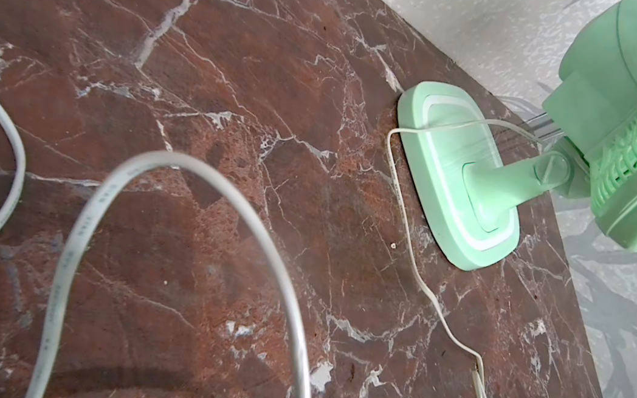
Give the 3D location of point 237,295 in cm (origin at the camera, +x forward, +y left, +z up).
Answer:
(22.8, 4.6, -5.1)

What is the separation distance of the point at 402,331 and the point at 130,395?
21.0 centimetres

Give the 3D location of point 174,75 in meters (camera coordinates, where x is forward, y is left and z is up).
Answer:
(0.241, 0.086, 0.068)

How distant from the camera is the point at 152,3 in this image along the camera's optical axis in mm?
246

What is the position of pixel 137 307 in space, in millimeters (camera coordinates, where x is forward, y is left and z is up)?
(188, 85, -48)

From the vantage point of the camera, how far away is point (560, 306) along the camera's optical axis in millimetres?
589

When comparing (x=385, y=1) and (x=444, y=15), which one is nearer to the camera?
(x=385, y=1)

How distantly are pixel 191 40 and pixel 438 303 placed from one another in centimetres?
28.4

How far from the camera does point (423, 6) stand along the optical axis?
0.53m

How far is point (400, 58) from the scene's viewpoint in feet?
1.52

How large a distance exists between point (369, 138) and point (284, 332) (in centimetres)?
19.0

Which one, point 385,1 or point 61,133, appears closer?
point 61,133

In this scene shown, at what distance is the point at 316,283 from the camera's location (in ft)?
0.90

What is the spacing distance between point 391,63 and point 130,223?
33.2cm

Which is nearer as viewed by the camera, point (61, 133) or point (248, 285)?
point (61, 133)

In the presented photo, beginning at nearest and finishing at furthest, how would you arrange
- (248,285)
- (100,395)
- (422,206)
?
(100,395) < (248,285) < (422,206)

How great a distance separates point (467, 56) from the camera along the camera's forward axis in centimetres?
61.8

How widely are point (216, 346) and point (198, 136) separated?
112 mm

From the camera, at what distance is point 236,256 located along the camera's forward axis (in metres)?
0.23

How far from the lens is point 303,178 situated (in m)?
0.29

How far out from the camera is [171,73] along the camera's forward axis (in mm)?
241

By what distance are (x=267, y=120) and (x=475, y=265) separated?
0.25 meters

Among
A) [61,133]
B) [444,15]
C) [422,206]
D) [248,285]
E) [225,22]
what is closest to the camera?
[61,133]
